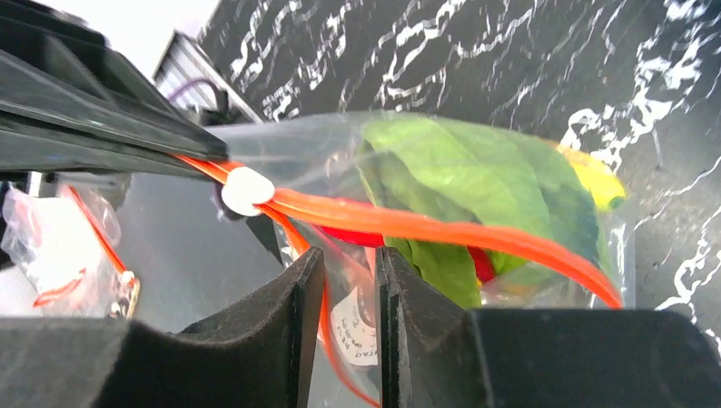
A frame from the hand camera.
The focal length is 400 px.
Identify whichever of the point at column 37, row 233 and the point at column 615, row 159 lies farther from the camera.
the point at column 37, row 233
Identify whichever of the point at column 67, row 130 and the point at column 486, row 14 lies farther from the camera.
the point at column 486, row 14
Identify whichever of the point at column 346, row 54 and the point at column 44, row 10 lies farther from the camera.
the point at column 346, row 54
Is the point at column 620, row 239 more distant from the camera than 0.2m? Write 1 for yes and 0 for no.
1
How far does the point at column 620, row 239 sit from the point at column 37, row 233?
1.034m
